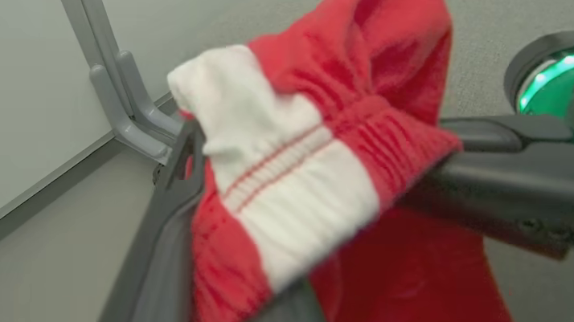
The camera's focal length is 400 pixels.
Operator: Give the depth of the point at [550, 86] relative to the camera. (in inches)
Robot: 6.4 in, roughly.
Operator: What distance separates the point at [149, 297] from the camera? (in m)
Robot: It's about 0.060 m away.
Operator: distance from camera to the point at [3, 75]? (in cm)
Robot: The camera is 58.1 cm from the point at [3, 75].
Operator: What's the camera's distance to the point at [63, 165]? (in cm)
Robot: 74.6 cm or so.
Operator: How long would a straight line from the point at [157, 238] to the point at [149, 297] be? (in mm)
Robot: Looks like 12 mm.
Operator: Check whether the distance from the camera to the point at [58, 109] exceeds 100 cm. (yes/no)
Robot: No
